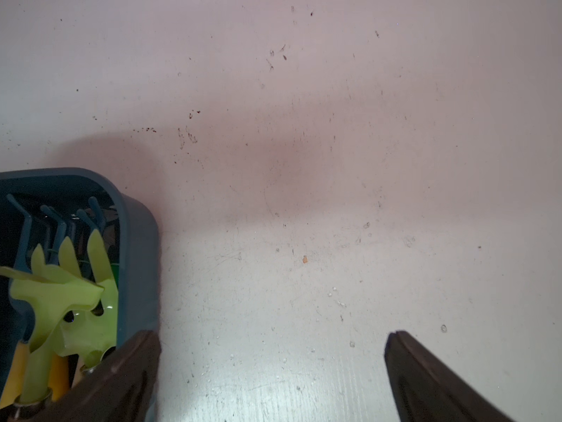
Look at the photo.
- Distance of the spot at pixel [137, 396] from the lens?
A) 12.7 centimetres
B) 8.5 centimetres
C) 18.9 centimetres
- B
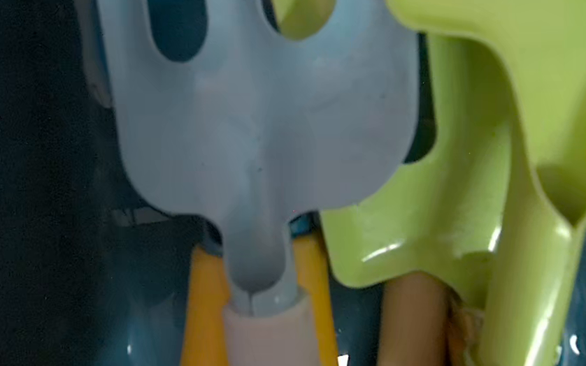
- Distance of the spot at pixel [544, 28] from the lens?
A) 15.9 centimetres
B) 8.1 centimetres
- B
